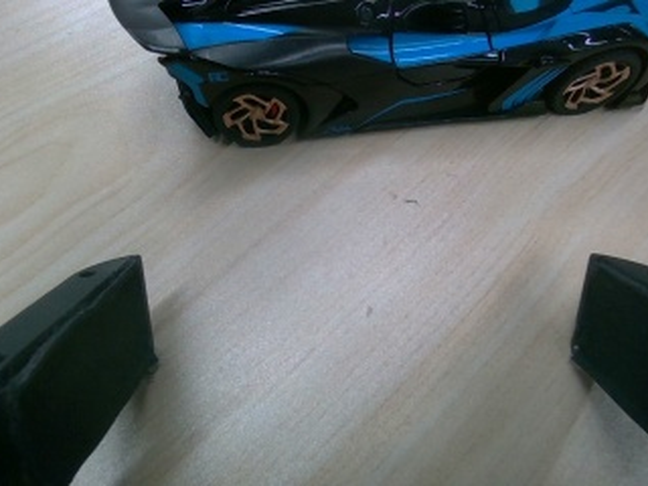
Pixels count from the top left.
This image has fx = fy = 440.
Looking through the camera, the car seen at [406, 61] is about 10.5 centimetres away.
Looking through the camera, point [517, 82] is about 11.4 centimetres away.
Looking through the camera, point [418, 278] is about 10.5 centimetres away.
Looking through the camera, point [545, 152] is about 12.2 centimetres away.
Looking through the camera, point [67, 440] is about 6.0 centimetres away.
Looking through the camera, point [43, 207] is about 11.2 centimetres away.
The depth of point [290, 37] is 10.2 centimetres.
